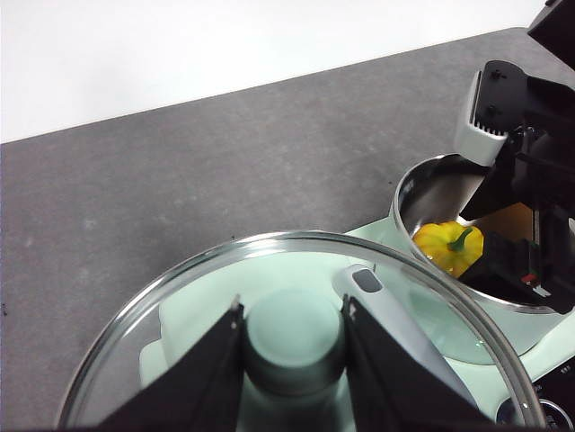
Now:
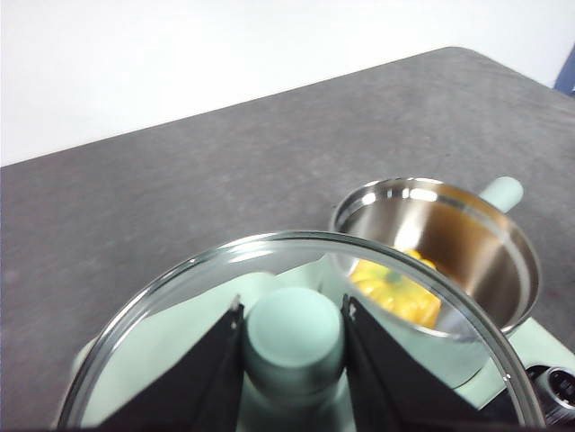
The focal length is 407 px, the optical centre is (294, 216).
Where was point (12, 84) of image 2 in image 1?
[92, 46]
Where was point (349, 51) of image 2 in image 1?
[412, 28]
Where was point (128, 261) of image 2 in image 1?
[194, 220]
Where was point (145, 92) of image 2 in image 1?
[211, 61]
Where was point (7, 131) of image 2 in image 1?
[85, 92]
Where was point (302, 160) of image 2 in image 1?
[359, 135]
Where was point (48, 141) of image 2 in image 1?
[121, 104]
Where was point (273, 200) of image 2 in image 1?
[330, 172]
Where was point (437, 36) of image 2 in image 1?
[504, 16]
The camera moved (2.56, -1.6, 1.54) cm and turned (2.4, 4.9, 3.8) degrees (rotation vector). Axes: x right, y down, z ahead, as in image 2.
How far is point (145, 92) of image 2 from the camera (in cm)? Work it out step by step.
In image 1: (211, 61)
Lens distortion: small
Corrected for the turn = (211, 61) rotated by (-2.4, -4.9, -3.8) degrees = (166, 84)
Shift in x = 166 − 145 = 21 px
Pixels from centre = 166 − 294 = -128 px
Depth = (focal length × move right − pixels from centre × move ahead) ÷ shift = (407 × 2.56 − (-128) × 1.54) ÷ 21 = (1041.92 − (-197.12)) ÷ 21 = 1239.04 ÷ 21 = 59.0 cm
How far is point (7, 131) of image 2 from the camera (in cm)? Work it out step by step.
In image 1: (85, 92)
Lens distortion: small
Corrected for the turn = (85, 92) rotated by (-2.4, -4.9, -3.8) degrees = (34, 120)
Shift in x = 34 − 7 = 27 px
Pixels from centre = 34 − 294 = -260 px
Depth = (focal length × move right − pixels from centre × move ahead) ÷ shift = (407 × 2.56 − (-260) × 1.54) ÷ 27 = (1041.92 − (-400.4)) ÷ 27 = 1442.32 ÷ 27 = 53.4 cm
